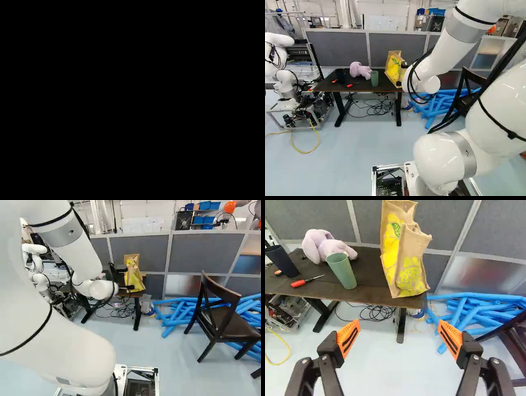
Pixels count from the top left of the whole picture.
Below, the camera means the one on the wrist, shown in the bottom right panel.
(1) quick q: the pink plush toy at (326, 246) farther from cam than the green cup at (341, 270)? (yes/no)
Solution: yes
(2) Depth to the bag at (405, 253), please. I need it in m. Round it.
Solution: Its depth is about 0.33 m.
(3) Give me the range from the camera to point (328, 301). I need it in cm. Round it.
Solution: Somewhere near 127 cm.
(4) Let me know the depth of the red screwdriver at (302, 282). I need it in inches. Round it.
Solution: The depth is 21 in.
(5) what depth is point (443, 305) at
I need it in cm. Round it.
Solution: Depth: 129 cm.
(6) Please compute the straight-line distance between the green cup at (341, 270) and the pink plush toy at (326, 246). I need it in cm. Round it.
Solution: Roughly 30 cm in a straight line.
